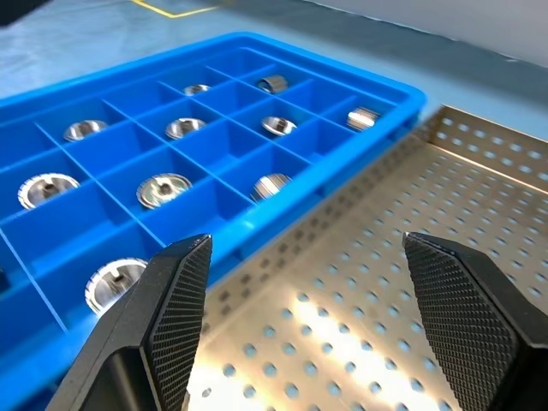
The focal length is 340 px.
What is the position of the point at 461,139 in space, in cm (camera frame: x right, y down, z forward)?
(19.3, -6.6, 33.4)

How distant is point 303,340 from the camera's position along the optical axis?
0.198 meters

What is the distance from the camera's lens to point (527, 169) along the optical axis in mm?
310

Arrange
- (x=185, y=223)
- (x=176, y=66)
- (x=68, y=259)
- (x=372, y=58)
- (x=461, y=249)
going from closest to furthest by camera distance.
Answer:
(x=461, y=249), (x=68, y=259), (x=185, y=223), (x=176, y=66), (x=372, y=58)

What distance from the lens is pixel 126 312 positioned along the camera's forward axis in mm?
64

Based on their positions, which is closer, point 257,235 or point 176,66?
point 257,235

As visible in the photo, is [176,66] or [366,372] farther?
[176,66]

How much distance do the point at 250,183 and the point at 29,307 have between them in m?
0.162

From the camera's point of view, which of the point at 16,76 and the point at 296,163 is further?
the point at 16,76

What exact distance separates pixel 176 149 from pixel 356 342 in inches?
7.27

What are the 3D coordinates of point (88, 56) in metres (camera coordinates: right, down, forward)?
(-0.271, -0.225, 0.504)

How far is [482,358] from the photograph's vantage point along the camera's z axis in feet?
0.217

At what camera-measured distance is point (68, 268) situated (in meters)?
0.185

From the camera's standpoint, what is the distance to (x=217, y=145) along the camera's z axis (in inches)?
11.77

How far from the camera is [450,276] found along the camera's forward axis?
0.078m

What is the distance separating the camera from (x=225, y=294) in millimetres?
187

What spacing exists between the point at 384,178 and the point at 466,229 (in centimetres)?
7.8

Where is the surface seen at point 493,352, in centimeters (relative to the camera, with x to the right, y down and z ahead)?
(4.3, 2.8, 6.3)

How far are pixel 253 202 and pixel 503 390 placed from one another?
0.167 m

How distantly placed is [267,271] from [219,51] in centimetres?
27.6

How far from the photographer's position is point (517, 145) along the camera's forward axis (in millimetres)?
307

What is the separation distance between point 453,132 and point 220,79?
9.74 inches

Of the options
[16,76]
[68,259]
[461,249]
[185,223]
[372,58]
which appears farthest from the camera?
[372,58]
